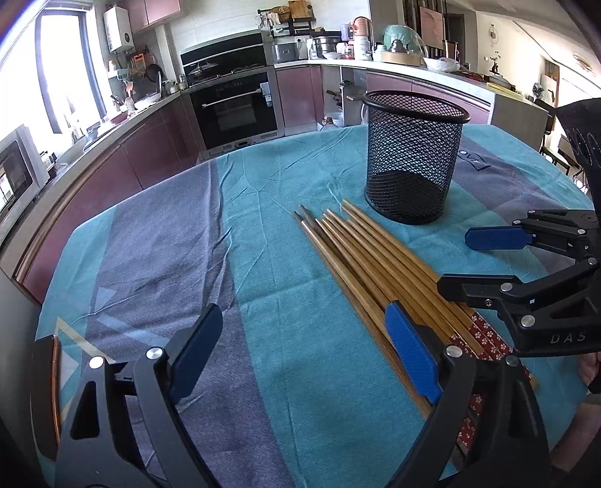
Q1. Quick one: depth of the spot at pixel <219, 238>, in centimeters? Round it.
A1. 19 cm.

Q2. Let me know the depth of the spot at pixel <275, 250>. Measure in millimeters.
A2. 179 mm.

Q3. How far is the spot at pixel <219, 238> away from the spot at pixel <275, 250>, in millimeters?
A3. 55 mm.

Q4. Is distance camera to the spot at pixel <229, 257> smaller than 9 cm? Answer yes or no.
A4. No.

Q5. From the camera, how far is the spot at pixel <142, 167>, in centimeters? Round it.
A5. 86 cm.

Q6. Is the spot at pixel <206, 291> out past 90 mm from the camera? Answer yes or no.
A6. Yes.

